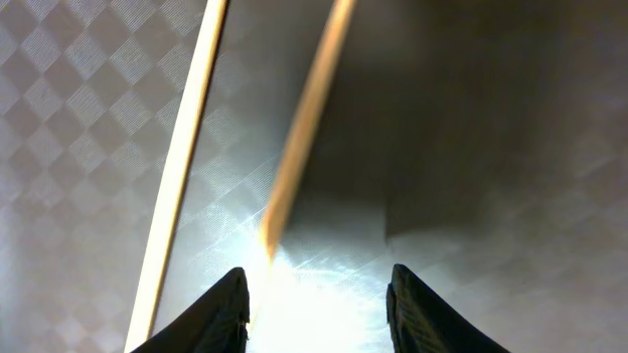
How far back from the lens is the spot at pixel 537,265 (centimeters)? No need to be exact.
roughly 11 centimetres
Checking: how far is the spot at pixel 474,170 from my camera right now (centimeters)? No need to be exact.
roughly 11 centimetres
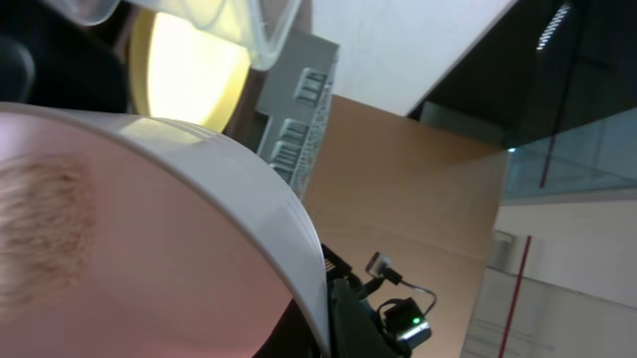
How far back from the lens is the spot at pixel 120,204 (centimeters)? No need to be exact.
roughly 11 centimetres
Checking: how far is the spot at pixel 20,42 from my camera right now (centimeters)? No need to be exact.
roughly 14 centimetres
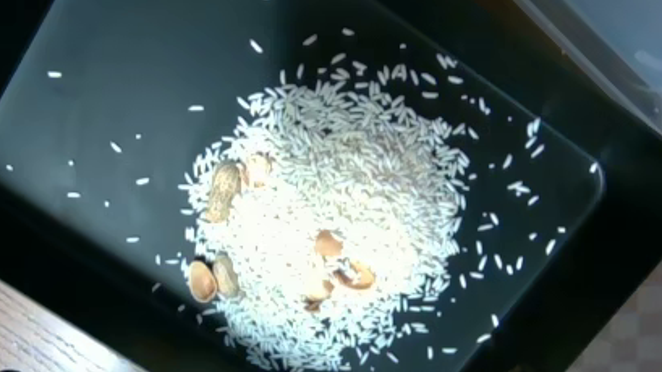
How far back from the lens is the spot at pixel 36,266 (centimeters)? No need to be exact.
roughly 21 centimetres
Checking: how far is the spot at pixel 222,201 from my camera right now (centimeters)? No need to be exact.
roughly 23 centimetres
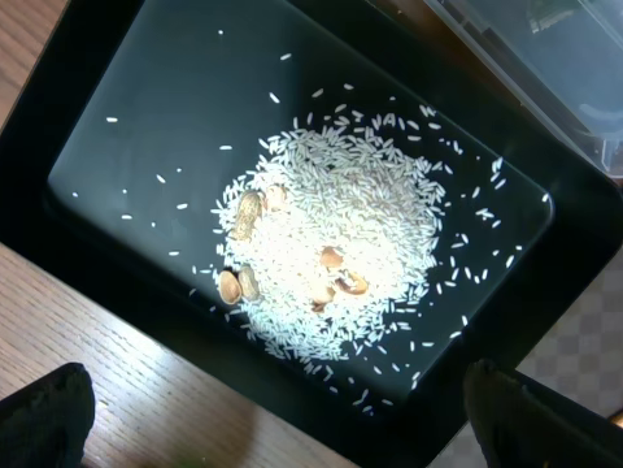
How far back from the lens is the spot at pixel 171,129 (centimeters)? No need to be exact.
roughly 22 centimetres
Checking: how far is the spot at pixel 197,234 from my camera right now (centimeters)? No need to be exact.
roughly 24 centimetres
